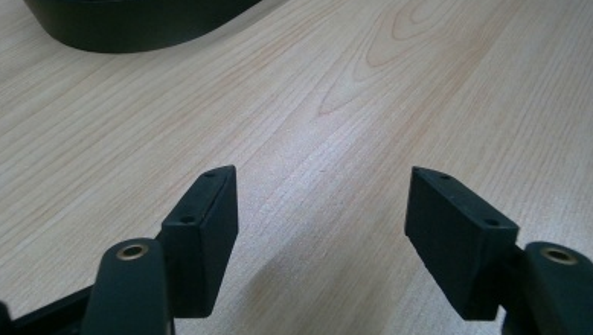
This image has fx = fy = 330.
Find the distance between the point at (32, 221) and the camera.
131mm

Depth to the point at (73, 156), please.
150mm

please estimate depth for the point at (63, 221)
131mm

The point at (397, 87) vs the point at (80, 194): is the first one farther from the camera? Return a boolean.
true

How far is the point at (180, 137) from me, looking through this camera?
155mm

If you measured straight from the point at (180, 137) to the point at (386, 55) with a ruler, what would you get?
121mm

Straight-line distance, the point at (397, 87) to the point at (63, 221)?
165mm

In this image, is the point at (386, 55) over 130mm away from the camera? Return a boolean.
true

